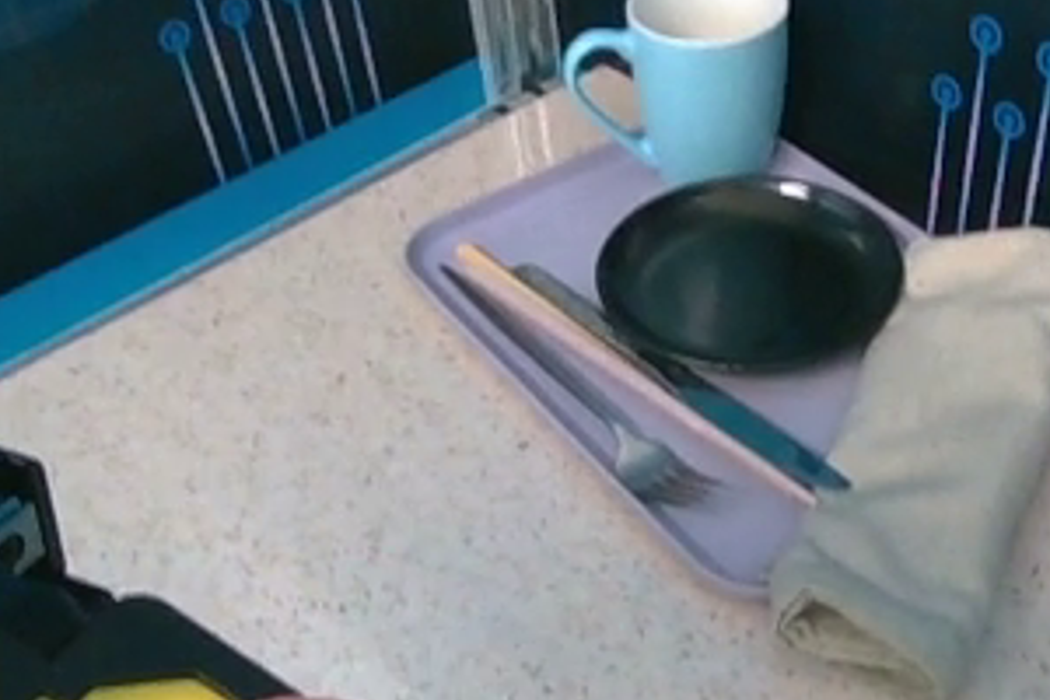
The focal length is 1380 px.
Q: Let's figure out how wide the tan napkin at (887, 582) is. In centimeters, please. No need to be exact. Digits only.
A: 9
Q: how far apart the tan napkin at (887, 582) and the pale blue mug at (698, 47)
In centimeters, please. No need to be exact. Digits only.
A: 29
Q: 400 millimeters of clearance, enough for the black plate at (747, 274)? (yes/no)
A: yes
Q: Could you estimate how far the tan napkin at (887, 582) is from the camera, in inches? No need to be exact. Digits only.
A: 20
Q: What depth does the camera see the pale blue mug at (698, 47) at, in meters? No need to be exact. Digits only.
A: 0.68
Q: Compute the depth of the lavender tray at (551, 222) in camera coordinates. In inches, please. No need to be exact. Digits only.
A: 29
